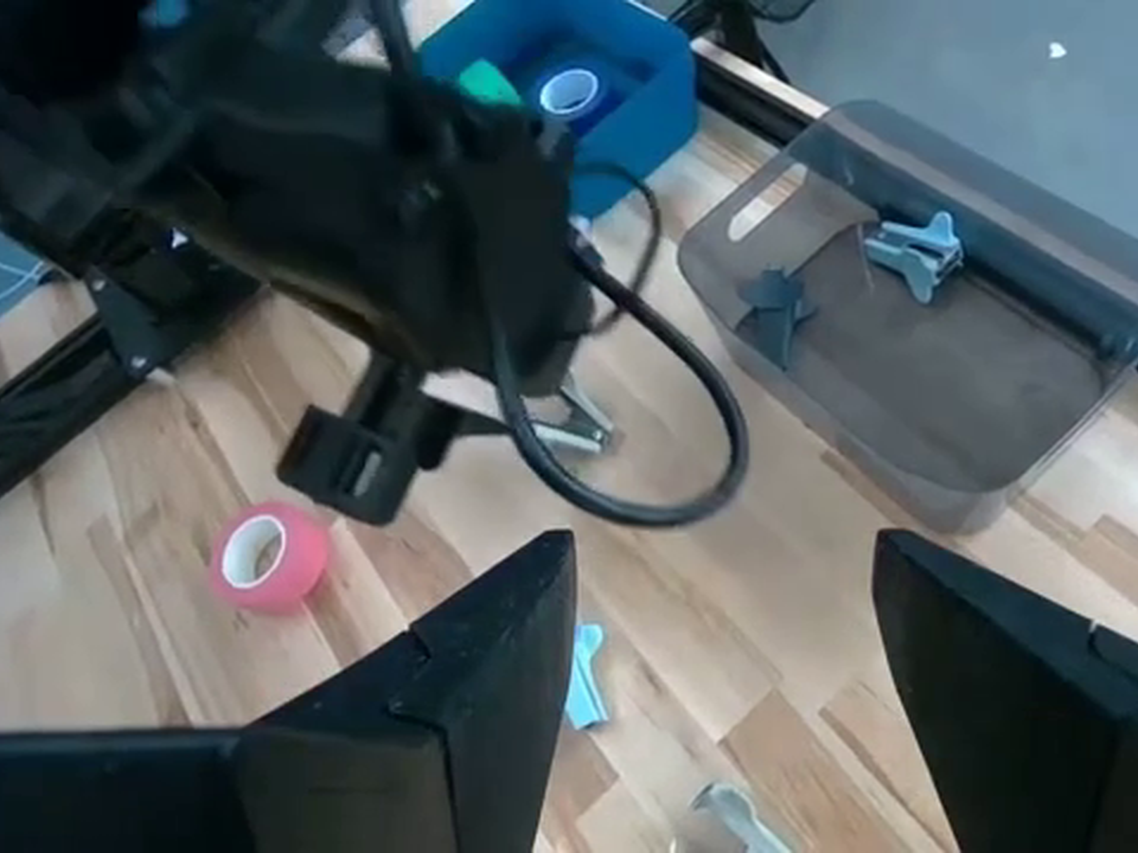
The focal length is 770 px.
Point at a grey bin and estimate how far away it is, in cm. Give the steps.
Position in the image: (932, 321)
Opposite edges: (774, 157), (1087, 426)
Span in the image = √((1087 − 774)² + (426 − 157)²) = 413 px
Physical span ≈ 20.7 cm
Depth = focal length × physical span ÷ span in the image = 770 × 20.7 ÷ 413 = 38.6 cm
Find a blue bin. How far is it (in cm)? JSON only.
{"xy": [579, 88], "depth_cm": 54.9}
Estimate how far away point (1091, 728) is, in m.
0.061
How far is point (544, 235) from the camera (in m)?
0.240
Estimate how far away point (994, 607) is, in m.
0.079
